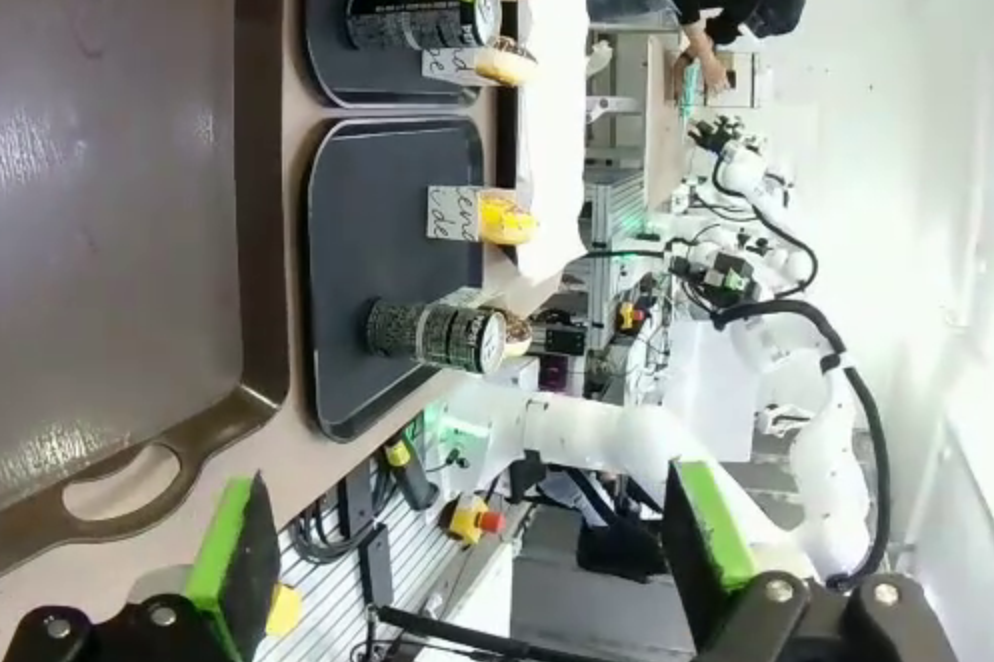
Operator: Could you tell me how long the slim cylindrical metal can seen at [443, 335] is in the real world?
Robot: 4.6 inches.
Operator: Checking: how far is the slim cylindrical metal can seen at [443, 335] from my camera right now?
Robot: 22.5 inches.
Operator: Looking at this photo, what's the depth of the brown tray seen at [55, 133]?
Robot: 12.3 inches.
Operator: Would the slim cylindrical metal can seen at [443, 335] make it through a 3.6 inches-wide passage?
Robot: Yep.
